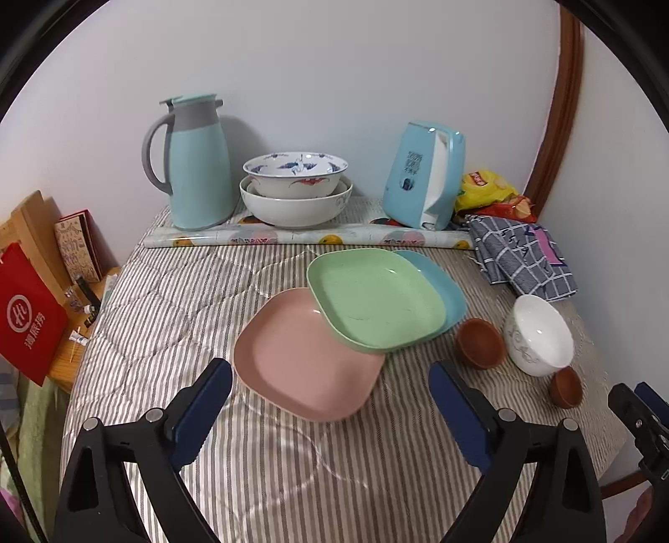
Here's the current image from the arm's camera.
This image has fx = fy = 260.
What's the camera depth reading for the green square plastic plate at (x=376, y=298)? Give it in cm. -> Roughly 29.9 centimeters from the viewpoint.
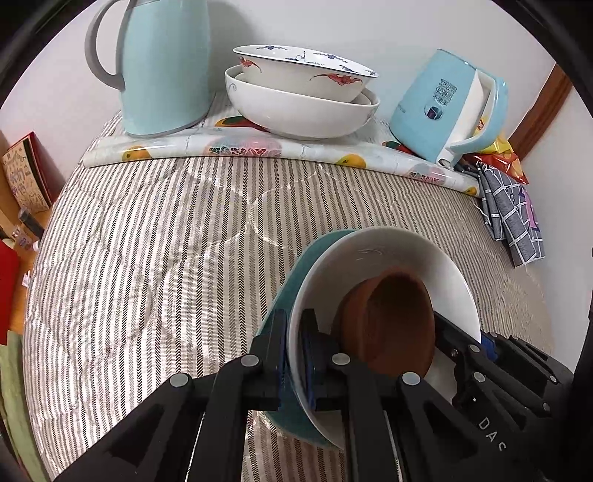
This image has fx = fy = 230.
What's the camera depth reading for the brown bowl at (x=393, y=319)? Give it in cm. -> Roughly 12.5 centimeters from the viewpoint.
